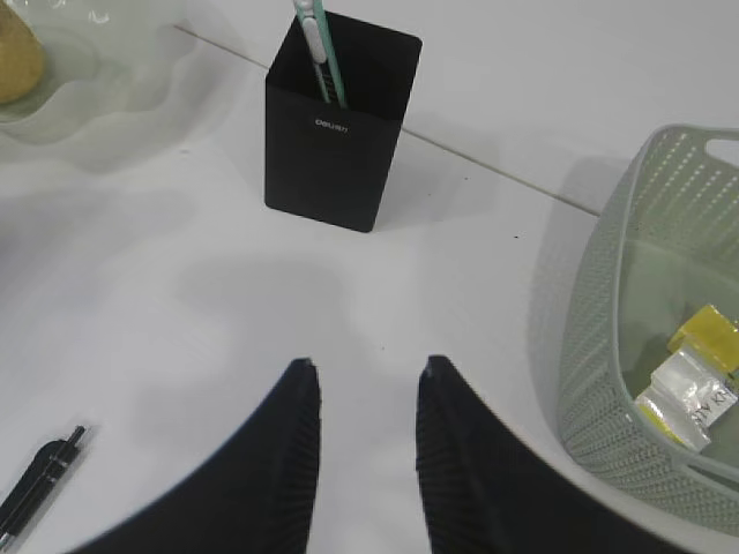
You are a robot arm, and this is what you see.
If you push the sage-green basket at pixel (661, 259) toward the centre of the photo, on which side of it are you, left or right?
a: right b: left
Answer: a: right
Would a rightward sideways sweep of the gripper, in the camera's view, be the direction that could clip the pear?
a: no b: yes
Answer: a: no
